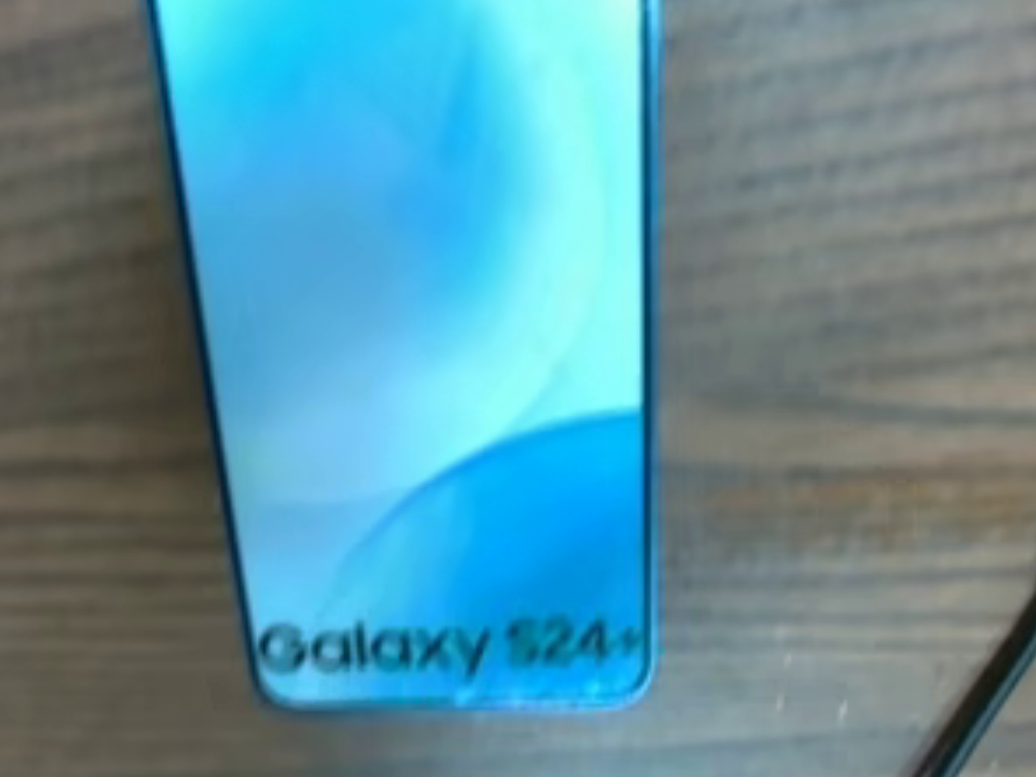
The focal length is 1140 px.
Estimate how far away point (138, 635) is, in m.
0.216
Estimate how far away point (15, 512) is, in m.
0.205
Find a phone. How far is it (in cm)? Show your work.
Location: (404, 64)
Edges: (197, 318), (652, 318)
Apparent span = 652 - 197 = 455 px
Physical span ~ 7.4 cm
Depth = focal length * physical span / apparent span = 1140 * 7.4 / 455 = 18.5 cm
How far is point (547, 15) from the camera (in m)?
0.167
